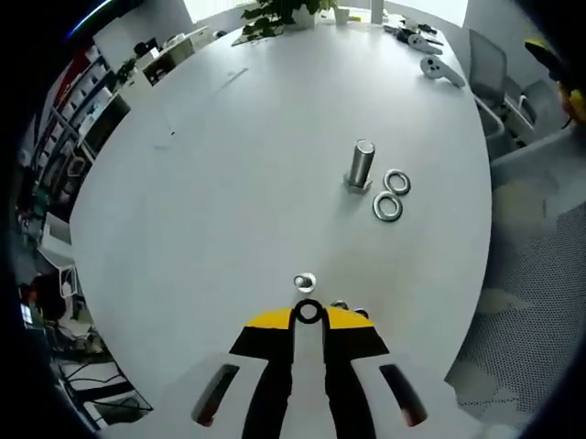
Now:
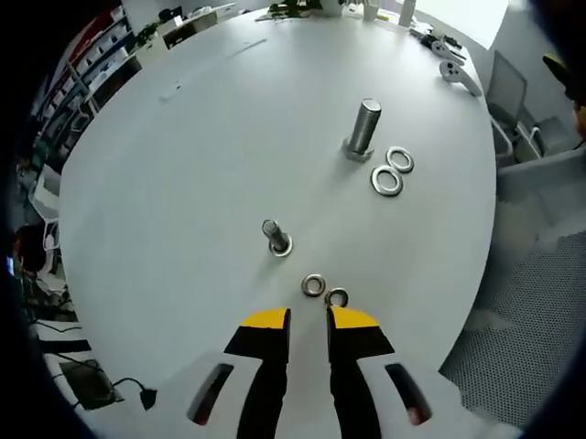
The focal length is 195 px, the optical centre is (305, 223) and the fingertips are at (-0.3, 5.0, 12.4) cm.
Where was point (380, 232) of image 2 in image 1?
[386, 255]
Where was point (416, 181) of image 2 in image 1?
[414, 200]
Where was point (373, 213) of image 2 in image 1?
[378, 239]
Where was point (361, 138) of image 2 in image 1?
[359, 174]
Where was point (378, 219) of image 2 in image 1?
[383, 244]
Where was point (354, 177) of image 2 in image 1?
[357, 209]
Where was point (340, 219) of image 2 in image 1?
[350, 250]
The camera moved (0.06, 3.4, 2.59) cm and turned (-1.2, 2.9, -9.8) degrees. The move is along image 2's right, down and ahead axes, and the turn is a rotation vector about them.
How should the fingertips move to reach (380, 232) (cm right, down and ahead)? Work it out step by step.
Match in image 1: (386, 255)
Lens distortion: too large to triangulate
Depth by eye ≈ 16.6 cm
Right of the camera ≈ 6.8 cm
Down from the camera ≈ 0.8 cm
Offset = (right, down, depth) − fingertips = (6.8, 0.8, 16.6) − (-0.3, 5.0, 12.4) = (7.1, -4.2, 4.2) cm
Between the fingers? no
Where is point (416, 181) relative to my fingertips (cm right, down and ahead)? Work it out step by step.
Match in image 1: (414, 200)
Lens distortion: too large to triangulate
Depth by eye ≈ 18.2 cm
Right of the camera ≈ 12.0 cm
Down from the camera ≈ -4.5 cm
Offset = (right, down, depth) − fingertips = (12.0, -4.5, 18.2) − (-0.3, 5.0, 12.4) = (12.3, -9.5, 5.8) cm
Between the fingers? no
